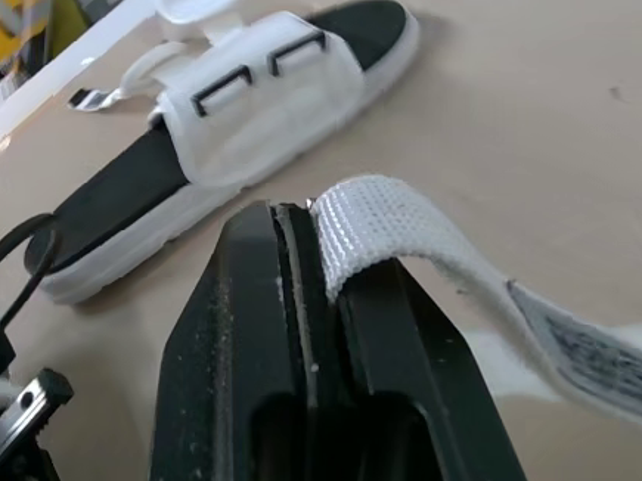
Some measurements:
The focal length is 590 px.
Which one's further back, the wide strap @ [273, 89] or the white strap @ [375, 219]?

the wide strap

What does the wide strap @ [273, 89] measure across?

2.5 inches

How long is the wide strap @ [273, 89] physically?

3.5 inches

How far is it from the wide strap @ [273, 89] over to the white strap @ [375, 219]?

7.5 inches

